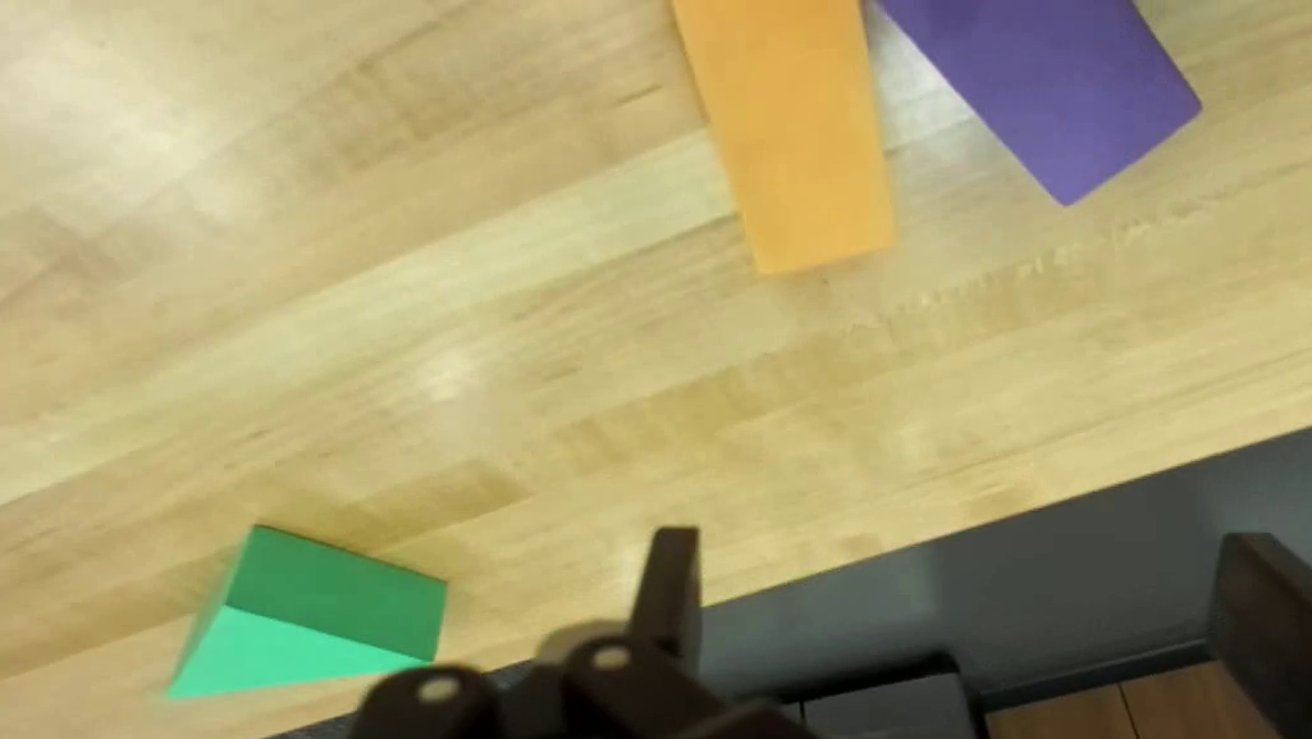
Q: What gripper opening do I need for the green triangular block at pixel (323, 612)? [cm] Spell it out.
A: six centimetres
Q: Distance of the green triangular block at pixel (323, 612) relative to the purple block at pixel (1057, 65)? [cm] Spell it out.
A: thirty centimetres
